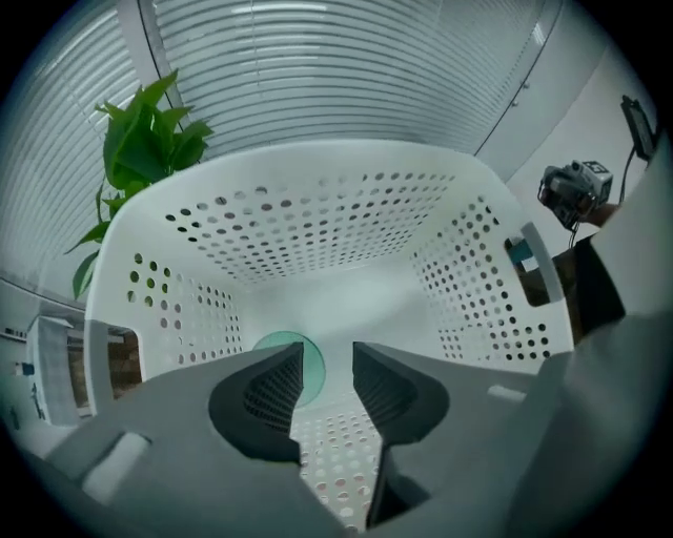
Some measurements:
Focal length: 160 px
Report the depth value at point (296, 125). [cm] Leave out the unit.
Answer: 30.5
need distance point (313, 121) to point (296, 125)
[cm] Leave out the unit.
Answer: 4.5
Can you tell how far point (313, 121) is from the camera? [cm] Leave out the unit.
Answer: 30.8
